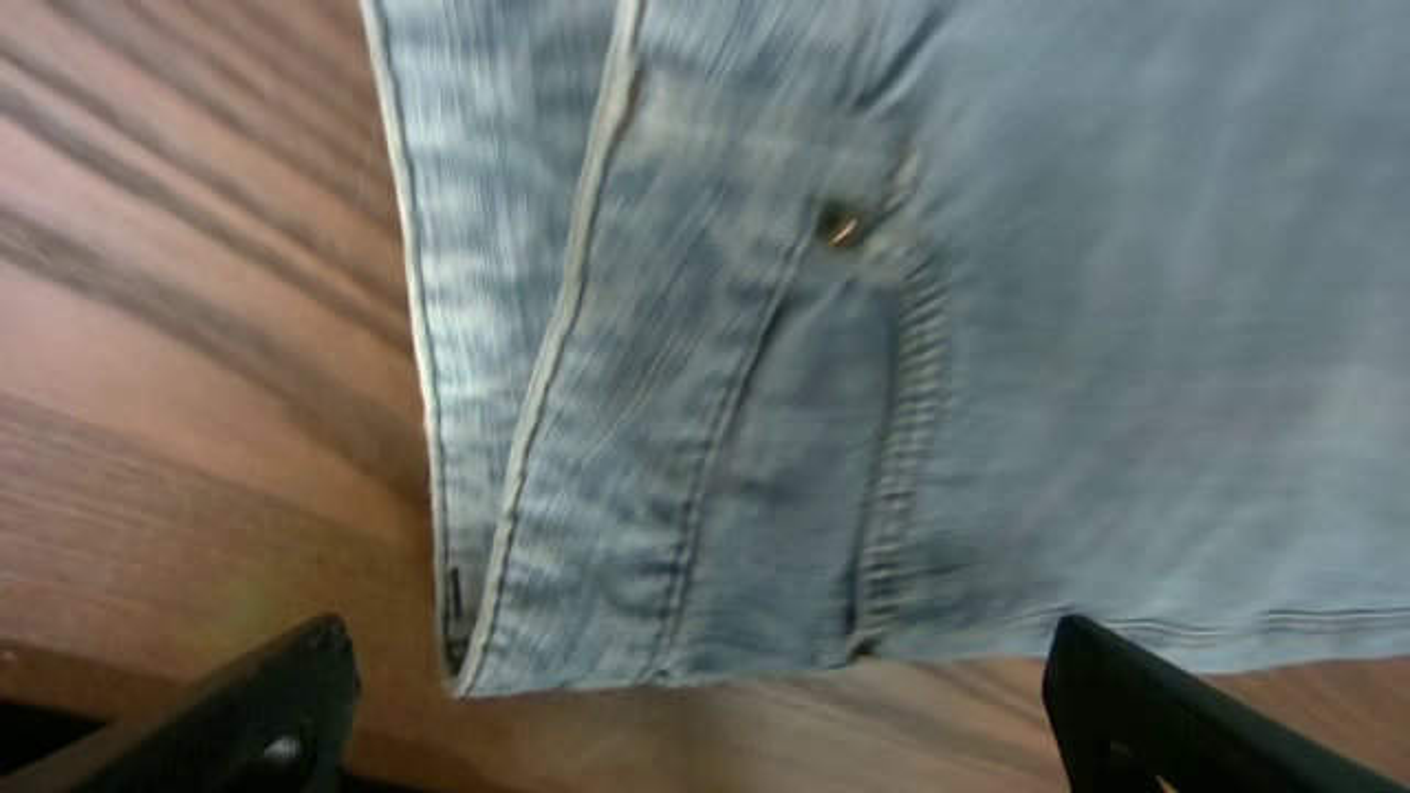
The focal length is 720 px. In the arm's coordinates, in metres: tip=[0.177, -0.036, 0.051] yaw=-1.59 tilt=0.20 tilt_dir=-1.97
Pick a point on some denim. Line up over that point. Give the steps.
Denim: pixel (809, 454)
Going straight down, the gripper lands at: (643, 403)
Gap right in the picture: about 0.038 m
Gap up in the picture: about -0.018 m
Picture right, in the arm's axes = (cos(yaw), sin(yaw)) = (cos(-1.59), sin(-1.59)) = (-0.019, -1.000)
Picture up, in the arm's axes = (-sin(yaw), cos(yaw)) = (1.000, -0.019)
Move = gap right * picture right + gap up * picture up = 0.038 * (-0.019, -1.000) + (-0.018) * (1.000, -0.019) = (-0.019, -0.038) m
Goal = tip + move = (0.177, -0.036) + (-0.019, -0.038) = (0.158, -0.074) m
Distance to move = sqrt((-0.019)^2 + (-0.038)^2) = 0.042 m
Lined up already (within 0.02 m)? 0.042 >= 0.02, so no
